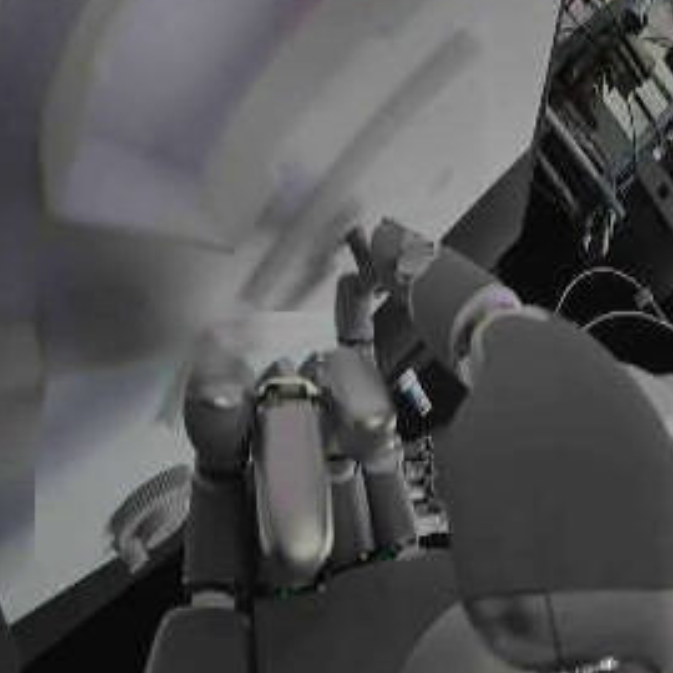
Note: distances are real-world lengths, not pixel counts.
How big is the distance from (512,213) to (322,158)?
372 millimetres

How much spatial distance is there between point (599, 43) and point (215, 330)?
3.995 ft

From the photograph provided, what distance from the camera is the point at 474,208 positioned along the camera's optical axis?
9.79 inches

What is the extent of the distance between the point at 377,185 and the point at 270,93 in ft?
0.216

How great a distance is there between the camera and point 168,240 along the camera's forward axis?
84mm

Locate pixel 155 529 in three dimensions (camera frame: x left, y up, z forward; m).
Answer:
(0.117, -0.091, 0.184)

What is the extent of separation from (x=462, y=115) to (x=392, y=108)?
4.7 cm

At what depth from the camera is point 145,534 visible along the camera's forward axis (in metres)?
0.186

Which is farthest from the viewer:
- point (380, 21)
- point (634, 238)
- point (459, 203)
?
point (634, 238)

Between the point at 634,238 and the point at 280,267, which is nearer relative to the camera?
the point at 280,267

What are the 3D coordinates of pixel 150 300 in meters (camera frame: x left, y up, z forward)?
(0.055, 0.009, 0.094)

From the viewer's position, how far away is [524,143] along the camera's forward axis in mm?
203

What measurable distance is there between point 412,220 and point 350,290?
0.062 meters

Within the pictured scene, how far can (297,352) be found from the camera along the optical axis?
20.9cm

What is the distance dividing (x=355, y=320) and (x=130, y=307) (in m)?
0.087

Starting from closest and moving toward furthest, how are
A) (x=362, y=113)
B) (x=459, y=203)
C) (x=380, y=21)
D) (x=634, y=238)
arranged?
(x=380, y=21) → (x=362, y=113) → (x=459, y=203) → (x=634, y=238)

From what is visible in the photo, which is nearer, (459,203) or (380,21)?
(380,21)

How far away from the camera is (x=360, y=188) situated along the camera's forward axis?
122 mm

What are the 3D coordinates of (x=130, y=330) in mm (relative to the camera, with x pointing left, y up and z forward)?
(64, 2, 96)

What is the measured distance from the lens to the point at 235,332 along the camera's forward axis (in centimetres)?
14.2

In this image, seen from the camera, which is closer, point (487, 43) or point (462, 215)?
point (487, 43)

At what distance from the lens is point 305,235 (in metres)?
0.125

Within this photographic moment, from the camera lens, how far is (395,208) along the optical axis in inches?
5.97
